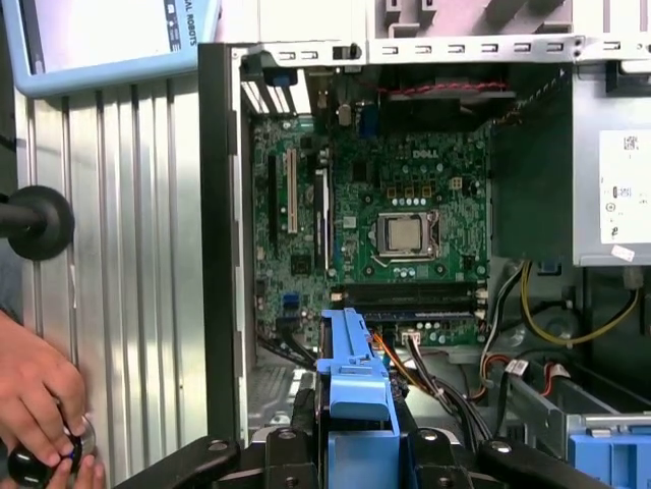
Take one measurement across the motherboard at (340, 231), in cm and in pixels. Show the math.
Real span ≈ 24.6 cm
Edges: (254, 231), (487, 231)
Span in pixels = 487 - 254 = 233 px
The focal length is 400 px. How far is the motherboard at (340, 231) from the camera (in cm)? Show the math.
Distance = focal length · real span / span in pixels = 400 · 24.6 / 233 = 42.2 cm
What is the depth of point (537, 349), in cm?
41.5
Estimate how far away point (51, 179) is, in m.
0.450
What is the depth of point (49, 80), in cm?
41.7
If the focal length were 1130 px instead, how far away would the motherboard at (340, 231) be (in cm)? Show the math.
Distance = focal length · real span / span in pixels = 1130 · 24.6 / 233 = 119.3 cm
